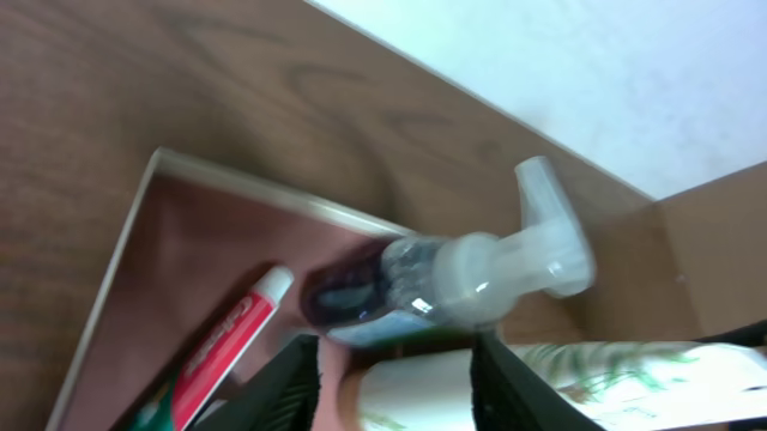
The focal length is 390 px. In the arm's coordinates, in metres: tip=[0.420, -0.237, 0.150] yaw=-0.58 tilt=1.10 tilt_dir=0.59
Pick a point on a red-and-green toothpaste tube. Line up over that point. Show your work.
Red-and-green toothpaste tube: at (165, 414)
Going straight down, the gripper lands at: (213, 389)
Gap right in the image ≈ -0.018 m
Gap up in the image ≈ -0.012 m
Image right, in the arm's axes = (cos(yaw), sin(yaw)) = (cos(-0.58), sin(-0.58)) = (0.836, -0.548)
Image up, in the arm's axes = (-sin(yaw), cos(yaw)) = (0.548, 0.836)
Move = gap right × image right + gap up × image up = -0.018 × (0.836, -0.548) + (-0.012) × (0.548, 0.836) = (-0.022, 0.000) m
Target = tip + move = (0.420, -0.237) + (-0.022, 0.000) = (0.398, -0.237) m
Length of the move = √((-0.022)² + 0.000²) = 0.022 m
Lined up already (within 0.02 m)? 0.022 ≥ 0.02, so no
